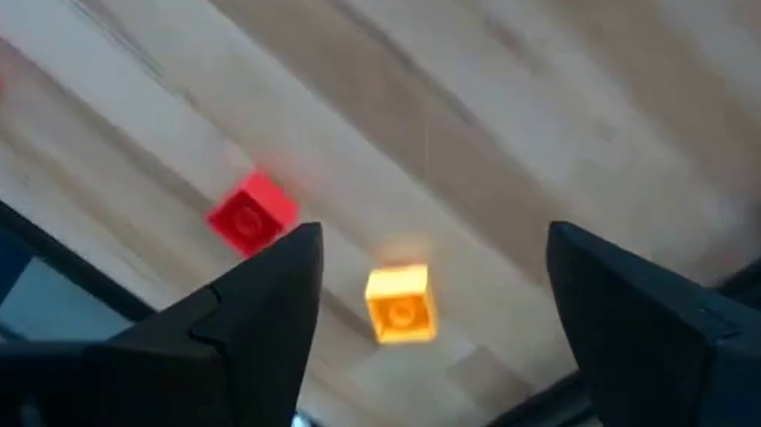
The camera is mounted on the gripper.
How far must you still advance to be level with the red block near (252, 213) in inches? 5.0
Give me the fingertip distance to the yellow-orange block near (400, 301). (Unit: inches) 6.2
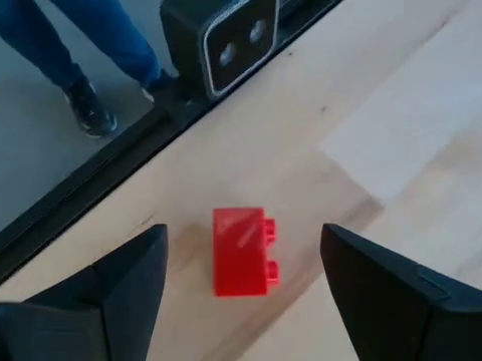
How far must you still advance to be level with the small red oblong block in inches? 0.3
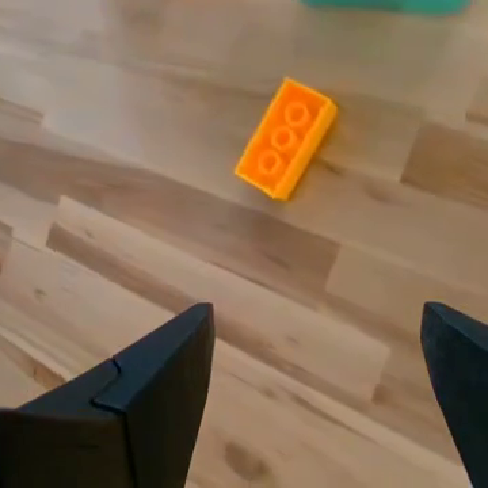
How far must you still advance to be level with the block in inches? 6.7
